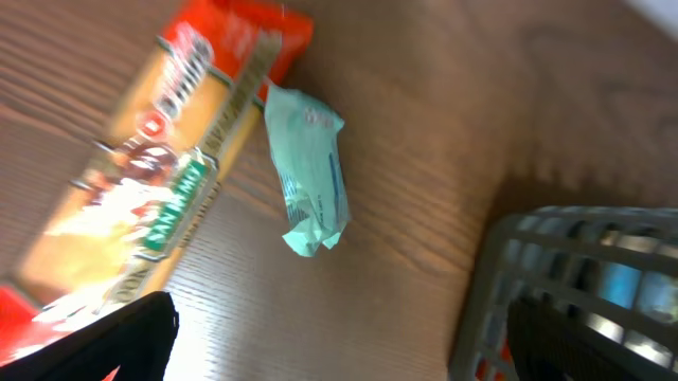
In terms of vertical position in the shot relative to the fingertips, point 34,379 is further down.
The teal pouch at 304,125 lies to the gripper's left.
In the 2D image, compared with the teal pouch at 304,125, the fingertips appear lower.
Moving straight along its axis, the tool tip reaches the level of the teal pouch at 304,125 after 6 inches.
